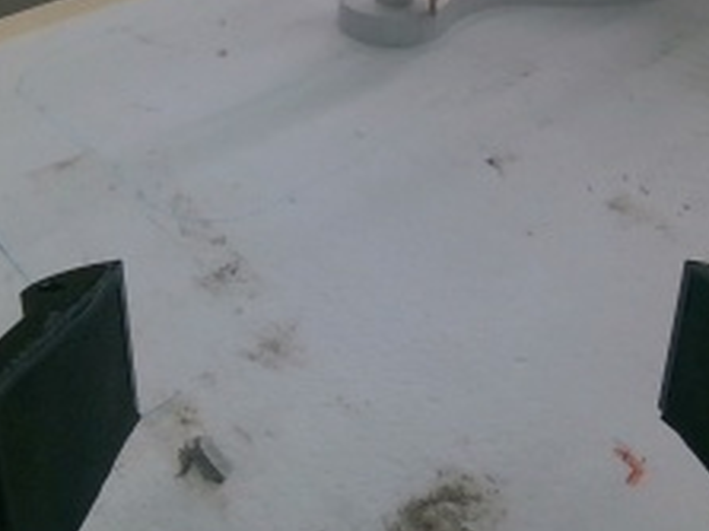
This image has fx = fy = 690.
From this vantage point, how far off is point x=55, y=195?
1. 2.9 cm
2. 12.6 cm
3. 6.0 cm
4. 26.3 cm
4.
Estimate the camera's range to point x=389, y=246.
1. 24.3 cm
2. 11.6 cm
1.
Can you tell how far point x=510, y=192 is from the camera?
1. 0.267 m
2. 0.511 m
1.
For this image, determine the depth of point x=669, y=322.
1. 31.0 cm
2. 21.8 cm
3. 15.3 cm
2.
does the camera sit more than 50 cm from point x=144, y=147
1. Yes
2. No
2.
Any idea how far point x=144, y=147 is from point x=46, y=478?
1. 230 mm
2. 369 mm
1.
